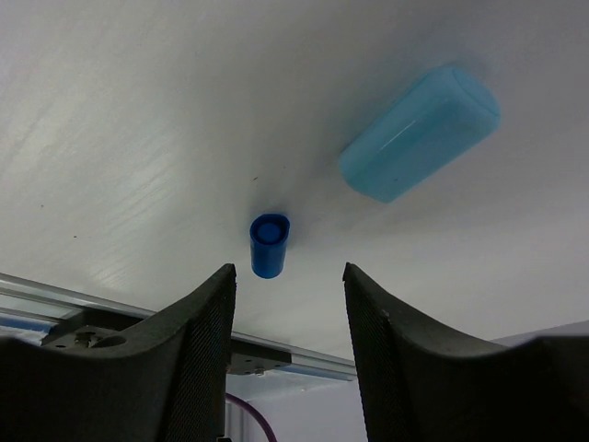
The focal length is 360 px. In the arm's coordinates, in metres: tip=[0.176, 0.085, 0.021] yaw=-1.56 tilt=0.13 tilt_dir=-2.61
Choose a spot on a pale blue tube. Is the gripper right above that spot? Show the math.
Pale blue tube: at (446, 112)
Where the gripper would land: (287, 256)
Offset right in the picture ≈ 0.040 m
Offset up in the picture ≈ 0.078 m
Picture right, in the arm's axes = (cos(yaw), sin(yaw)) = (cos(-1.56), sin(-1.56)) = (0.011, -1.000)
Picture up, in the arm's axes = (-sin(yaw), cos(yaw)) = (1.000, 0.011)
Move = offset right × picture right + offset up × picture up = 0.040 × (0.011, -1.000) + 0.078 × (1.000, 0.011) = (0.078, -0.039) m
Target = tip + move = (0.176, 0.085) + (0.078, -0.039) = (0.254, 0.046) m
Distance to move = √(0.078² + (-0.039)²) = 0.087 m
Lined up (within 0.02 m)? 0.087 ≥ 0.02, so no
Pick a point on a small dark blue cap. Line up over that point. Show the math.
Small dark blue cap: at (269, 230)
Where the gripper would land: (287, 256)
Offset right in the picture ≈ -0.007 m
Offset up in the picture ≈ 0.012 m
Picture right, in the arm's axes = (cos(yaw), sin(yaw)) = (cos(-1.56), sin(-1.56)) = (0.011, -1.000)
Picture up, in the arm's axes = (-sin(yaw), cos(yaw)) = (1.000, 0.011)
Move = offset right × picture right + offset up × picture up = -0.007 × (0.011, -1.000) + 0.012 × (1.000, 0.011) = (0.012, 0.007) m
Target = tip + move = (0.176, 0.085) + (0.012, 0.007) = (0.188, 0.092) m
Distance to move = √(0.012² + 0.007²) = 0.014 m
Lined up already (within 0.02 m)? 0.014 < 0.02, so yes
